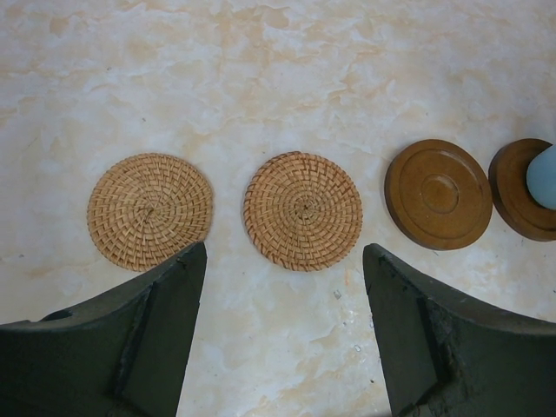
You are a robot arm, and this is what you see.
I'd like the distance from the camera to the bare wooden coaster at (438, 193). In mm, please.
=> 327 millimetres.
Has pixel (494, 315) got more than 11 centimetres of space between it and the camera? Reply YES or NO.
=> NO.
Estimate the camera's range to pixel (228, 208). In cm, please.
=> 29.3 centimetres.
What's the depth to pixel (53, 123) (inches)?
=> 11.1 inches.
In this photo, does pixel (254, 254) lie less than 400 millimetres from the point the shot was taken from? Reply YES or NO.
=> YES.
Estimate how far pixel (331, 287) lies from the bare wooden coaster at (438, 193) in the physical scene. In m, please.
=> 0.141 metres.
